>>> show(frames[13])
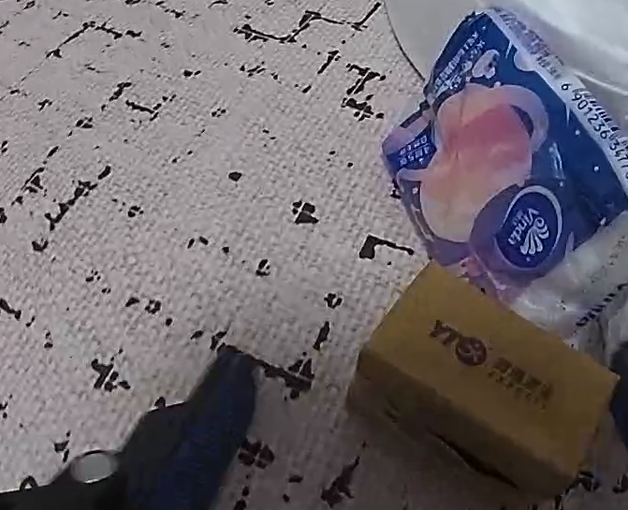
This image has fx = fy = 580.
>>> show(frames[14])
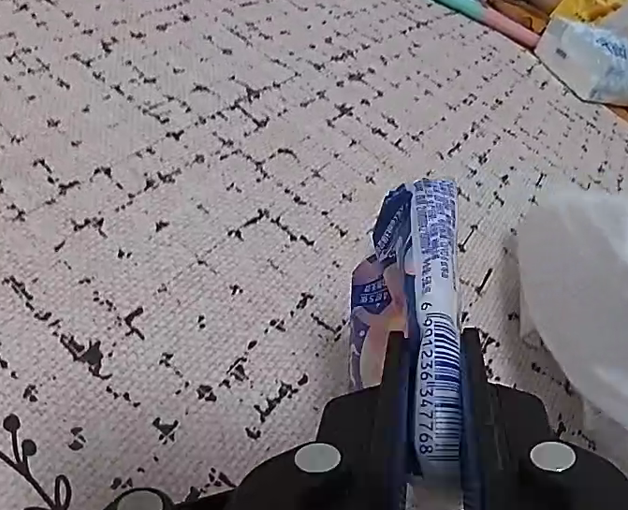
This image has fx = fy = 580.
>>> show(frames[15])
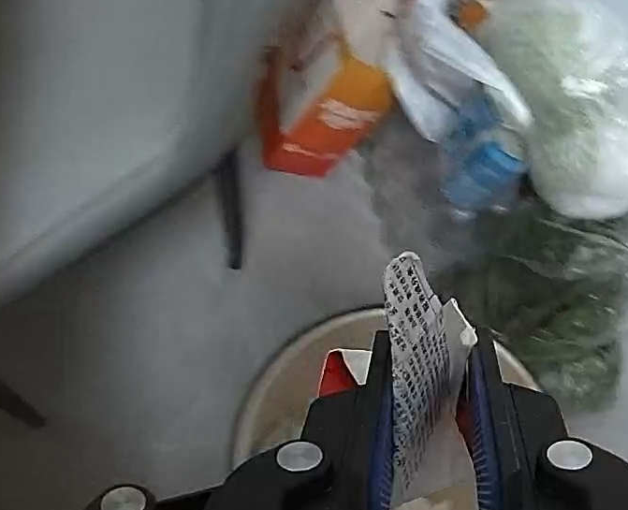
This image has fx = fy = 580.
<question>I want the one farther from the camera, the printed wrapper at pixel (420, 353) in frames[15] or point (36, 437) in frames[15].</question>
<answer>Point (36, 437) in frames[15].</answer>
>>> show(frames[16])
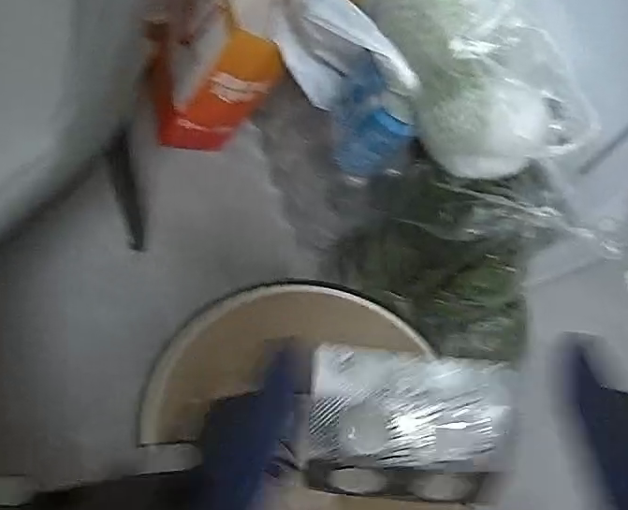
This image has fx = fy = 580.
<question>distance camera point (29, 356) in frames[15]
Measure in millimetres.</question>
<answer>742 millimeters.</answer>
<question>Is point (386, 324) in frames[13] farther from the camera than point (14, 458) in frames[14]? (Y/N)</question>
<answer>N.</answer>
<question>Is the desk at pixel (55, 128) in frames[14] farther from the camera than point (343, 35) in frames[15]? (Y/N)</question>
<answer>N.</answer>
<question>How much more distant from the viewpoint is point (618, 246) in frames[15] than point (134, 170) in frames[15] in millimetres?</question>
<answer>163 millimeters.</answer>
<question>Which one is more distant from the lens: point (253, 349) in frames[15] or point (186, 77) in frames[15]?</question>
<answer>Point (253, 349) in frames[15].</answer>
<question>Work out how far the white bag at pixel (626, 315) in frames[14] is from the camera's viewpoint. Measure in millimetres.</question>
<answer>183 millimeters.</answer>
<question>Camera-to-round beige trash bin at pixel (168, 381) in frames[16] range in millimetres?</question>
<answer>374 millimeters.</answer>
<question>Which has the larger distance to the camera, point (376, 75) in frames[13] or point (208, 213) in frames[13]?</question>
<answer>Point (376, 75) in frames[13].</answer>
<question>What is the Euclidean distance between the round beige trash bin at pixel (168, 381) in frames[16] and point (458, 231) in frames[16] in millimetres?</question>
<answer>383 millimeters.</answer>
